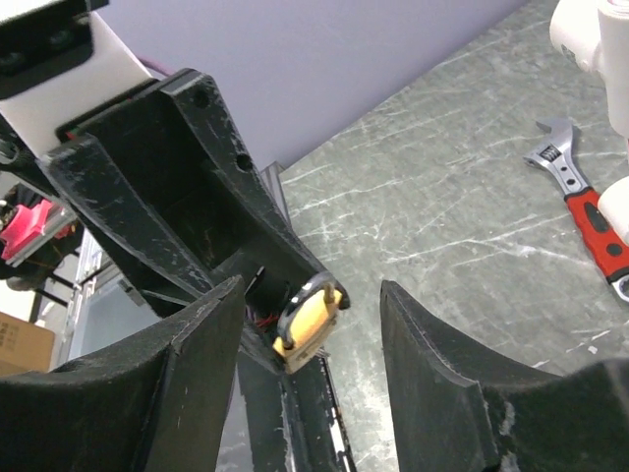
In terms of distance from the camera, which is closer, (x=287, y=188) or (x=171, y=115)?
(x=171, y=115)

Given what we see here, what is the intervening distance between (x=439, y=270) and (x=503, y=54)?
0.371 metres

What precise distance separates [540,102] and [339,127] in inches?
13.51

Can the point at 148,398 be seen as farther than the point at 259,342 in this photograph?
No

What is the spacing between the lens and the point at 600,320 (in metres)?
0.380

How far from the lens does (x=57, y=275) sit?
1670mm

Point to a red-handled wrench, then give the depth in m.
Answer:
[597, 230], 0.409 m

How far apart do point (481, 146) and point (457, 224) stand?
0.412 feet

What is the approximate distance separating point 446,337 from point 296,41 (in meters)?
0.657

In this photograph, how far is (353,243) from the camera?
59.9cm

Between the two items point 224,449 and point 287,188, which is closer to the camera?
point 224,449

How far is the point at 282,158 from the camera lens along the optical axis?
801 mm

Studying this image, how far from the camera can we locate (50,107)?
0.171m

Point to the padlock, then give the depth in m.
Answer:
(309, 321), 0.182 m

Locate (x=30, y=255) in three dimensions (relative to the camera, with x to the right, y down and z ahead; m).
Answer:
(-0.880, 0.059, 1.340)

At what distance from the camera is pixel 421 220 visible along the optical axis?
555mm

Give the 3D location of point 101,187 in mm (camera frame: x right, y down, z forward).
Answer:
(-82, -19, 167)

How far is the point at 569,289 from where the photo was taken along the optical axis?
40.9 cm

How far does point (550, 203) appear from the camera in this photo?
0.467m
